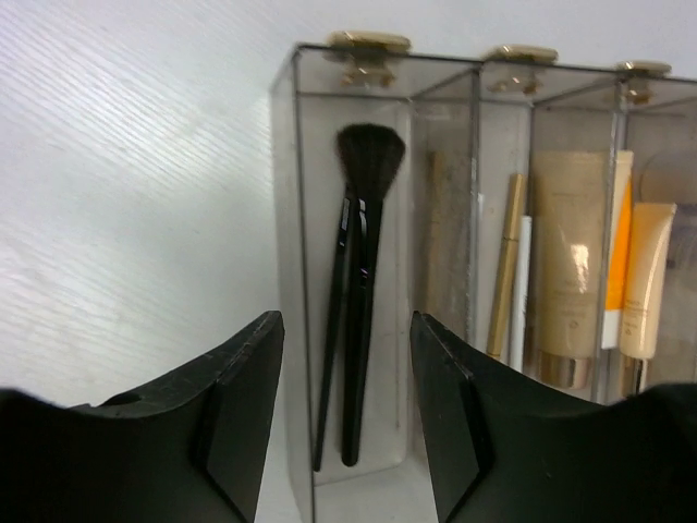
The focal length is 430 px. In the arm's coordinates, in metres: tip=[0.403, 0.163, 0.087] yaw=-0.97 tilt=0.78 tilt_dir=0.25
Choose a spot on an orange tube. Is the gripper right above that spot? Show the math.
Orange tube: at (618, 251)
Spot straight below the gripper: (295, 280)
Error right in the image ≈ 0.202 m
Error up in the image ≈ 0.010 m
Image right, in the arm's axes = (cos(yaw), sin(yaw)) = (cos(-0.97), sin(-0.97)) = (0.565, -0.825)
Image up, in the arm's axes = (-sin(yaw), cos(yaw)) = (0.825, 0.565)
Move = error right × image right + error up × image up = 0.202 × (0.565, -0.825) + 0.010 × (0.825, 0.565) = (0.122, -0.161) m
Target = tip + move = (0.403, 0.163) + (0.122, -0.161) = (0.525, 0.002) m
Distance to move = √(0.122² + (-0.161)²) = 0.202 m
Lined up (within 0.02 m)? 0.202 ≥ 0.02, so no
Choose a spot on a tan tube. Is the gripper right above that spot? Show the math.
Tan tube: at (566, 272)
Spot straight below the gripper: (295, 280)
Error right in the image ≈ 0.150 m
Error up in the image ≈ 0.001 m
Image right, in the arm's axes = (cos(yaw), sin(yaw)) = (cos(-0.97), sin(-0.97)) = (0.565, -0.825)
Image up, in the arm's axes = (-sin(yaw), cos(yaw)) = (0.825, 0.565)
Move = error right × image right + error up × image up = 0.150 × (0.565, -0.825) + 0.001 × (0.825, 0.565) = (0.086, -0.123) m
Target = tip + move = (0.403, 0.163) + (0.086, -0.123) = (0.489, 0.040) m
Distance to move = √(0.086² + (-0.123)²) = 0.150 m
Lined up (within 0.02 m)? 0.150 ≥ 0.02, so no
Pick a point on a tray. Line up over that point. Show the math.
Tray: at (284, 218)
Spot straight below the gripper: (295, 280)
Error right in the image ≈ -0.005 m
Error up in the image ≈ 0.032 m
Image right, in the arm's axes = (cos(yaw), sin(yaw)) = (cos(-0.97), sin(-0.97)) = (0.565, -0.825)
Image up, in the arm's axes = (-sin(yaw), cos(yaw)) = (0.825, 0.565)
Move = error right × image right + error up × image up = -0.005 × (0.565, -0.825) + 0.032 × (0.825, 0.565) = (0.024, 0.022) m
Target = tip + move = (0.403, 0.163) + (0.024, 0.022) = (0.427, 0.185) m
Distance to move = √(0.024² + 0.022²) = 0.033 m
Lined up before moving (within 0.02 m)? 0.033 ≥ 0.02, so no
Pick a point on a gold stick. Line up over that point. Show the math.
Gold stick: at (510, 251)
Spot straight below the gripper: (295, 280)
Error right in the image ≈ 0.133 m
Error up in the image ≈ 0.010 m
Image right, in the arm's axes = (cos(yaw), sin(yaw)) = (cos(-0.97), sin(-0.97)) = (0.565, -0.825)
Image up, in the arm's axes = (-sin(yaw), cos(yaw)) = (0.825, 0.565)
Move = error right × image right + error up × image up = 0.133 × (0.565, -0.825) + 0.010 × (0.825, 0.565) = (0.083, -0.104) m
Target = tip + move = (0.403, 0.163) + (0.083, -0.104) = (0.486, 0.059) m
Distance to move = √(0.083² + (-0.104)²) = 0.133 m
Lined up before moving (within 0.02 m)? 0.133 ≥ 0.02, so no
